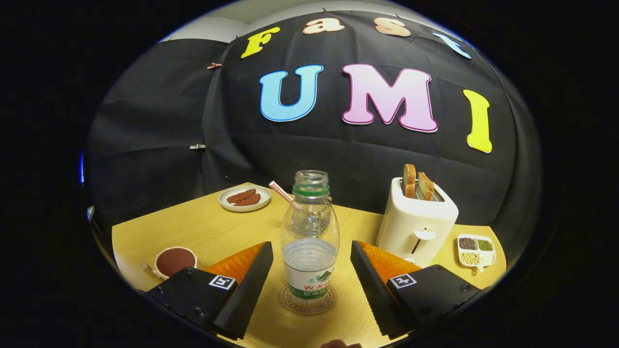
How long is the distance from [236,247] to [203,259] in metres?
0.09

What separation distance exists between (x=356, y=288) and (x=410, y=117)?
1.809ft

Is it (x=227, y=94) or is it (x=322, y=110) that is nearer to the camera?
(x=322, y=110)

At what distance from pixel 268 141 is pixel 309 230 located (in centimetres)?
64.5

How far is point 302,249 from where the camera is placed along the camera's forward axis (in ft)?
0.40

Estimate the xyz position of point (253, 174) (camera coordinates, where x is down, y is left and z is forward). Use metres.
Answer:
(-0.034, 0.317, 0.791)

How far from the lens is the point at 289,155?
65.1cm

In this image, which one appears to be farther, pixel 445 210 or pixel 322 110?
pixel 322 110

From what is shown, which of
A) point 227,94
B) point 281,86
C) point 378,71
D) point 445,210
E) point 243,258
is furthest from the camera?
point 227,94

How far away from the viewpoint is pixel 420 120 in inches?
15.78

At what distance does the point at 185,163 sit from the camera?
2.456 ft

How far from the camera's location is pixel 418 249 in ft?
0.60

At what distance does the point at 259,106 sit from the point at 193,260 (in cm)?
74.9

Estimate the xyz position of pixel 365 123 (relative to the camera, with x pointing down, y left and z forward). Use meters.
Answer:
(-0.222, -0.175, 0.483)

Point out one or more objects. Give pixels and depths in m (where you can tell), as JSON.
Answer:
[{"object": "clear plastic bottle", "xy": [310, 237]}, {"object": "white cup", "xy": [174, 261]}, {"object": "white toaster", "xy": [417, 226], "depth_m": 0.180}, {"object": "striped straw", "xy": [285, 195], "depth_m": 0.310}, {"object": "round coaster", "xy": [309, 309]}, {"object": "wooden table", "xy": [203, 226], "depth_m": 0.357}]

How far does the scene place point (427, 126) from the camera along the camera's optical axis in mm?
396

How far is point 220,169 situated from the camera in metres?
0.88

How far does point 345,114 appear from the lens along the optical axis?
504 millimetres
